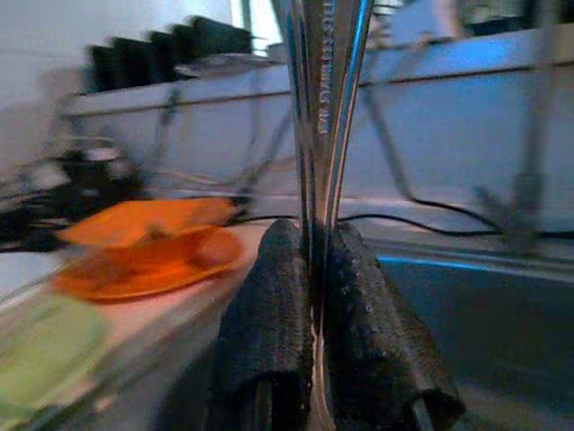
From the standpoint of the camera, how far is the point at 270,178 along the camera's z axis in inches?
22.40

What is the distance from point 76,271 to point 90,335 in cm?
16.5

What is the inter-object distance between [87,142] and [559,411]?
0.868 meters

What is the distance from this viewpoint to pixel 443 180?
443 millimetres

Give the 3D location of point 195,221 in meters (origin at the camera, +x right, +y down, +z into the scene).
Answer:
(-0.124, 0.013, 0.487)

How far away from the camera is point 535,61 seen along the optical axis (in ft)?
1.095

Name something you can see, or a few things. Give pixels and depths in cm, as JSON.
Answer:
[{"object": "shiny silver utensil handle", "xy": [322, 108], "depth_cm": 7.7}]

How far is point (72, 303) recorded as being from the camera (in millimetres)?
323

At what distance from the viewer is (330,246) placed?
3.31 inches

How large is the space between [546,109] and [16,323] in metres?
0.484

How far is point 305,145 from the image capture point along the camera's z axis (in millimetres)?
80

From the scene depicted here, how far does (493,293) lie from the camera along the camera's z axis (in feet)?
1.218

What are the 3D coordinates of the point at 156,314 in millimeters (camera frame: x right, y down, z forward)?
(-121, 96, 335)

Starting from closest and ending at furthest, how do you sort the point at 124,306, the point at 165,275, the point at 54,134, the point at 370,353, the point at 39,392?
the point at 370,353
the point at 39,392
the point at 124,306
the point at 165,275
the point at 54,134

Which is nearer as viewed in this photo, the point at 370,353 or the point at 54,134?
the point at 370,353

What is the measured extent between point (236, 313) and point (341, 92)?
1.96 inches

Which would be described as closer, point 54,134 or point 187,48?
point 187,48

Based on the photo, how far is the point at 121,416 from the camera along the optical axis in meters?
0.223
